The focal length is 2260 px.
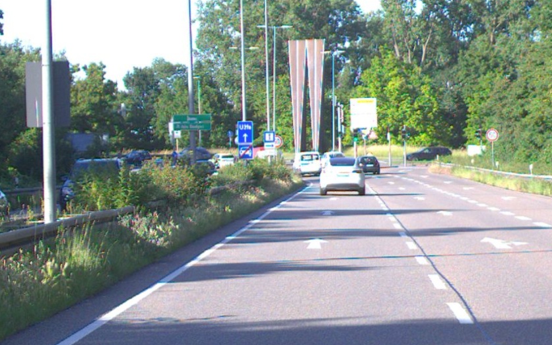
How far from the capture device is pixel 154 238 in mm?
33627

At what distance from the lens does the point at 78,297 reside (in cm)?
2367

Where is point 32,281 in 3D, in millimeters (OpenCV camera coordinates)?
(-2310, 1026, 21640)

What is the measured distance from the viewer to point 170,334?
64.0ft

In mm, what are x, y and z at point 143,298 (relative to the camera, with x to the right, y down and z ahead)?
(-1435, 1361, 24705)

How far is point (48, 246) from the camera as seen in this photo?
26.7 meters

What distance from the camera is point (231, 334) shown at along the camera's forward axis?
19.5 m

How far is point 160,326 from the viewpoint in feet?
66.5

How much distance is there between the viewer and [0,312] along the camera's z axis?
1886 centimetres

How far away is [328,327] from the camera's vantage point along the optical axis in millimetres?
20108

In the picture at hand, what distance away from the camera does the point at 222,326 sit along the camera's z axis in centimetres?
2027

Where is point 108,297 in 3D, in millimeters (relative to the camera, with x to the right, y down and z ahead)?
(-1815, 1346, 24747)

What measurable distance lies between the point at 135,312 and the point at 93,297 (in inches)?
73.0
